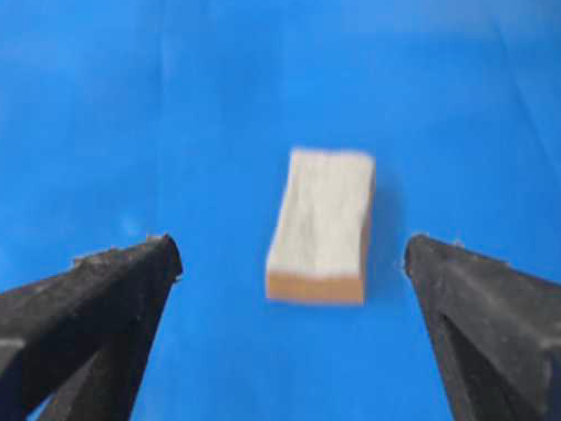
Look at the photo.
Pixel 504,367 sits 4.0 inches from the camera.
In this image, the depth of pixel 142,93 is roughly 23.1 inches.
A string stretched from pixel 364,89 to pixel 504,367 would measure 18.8 inches.
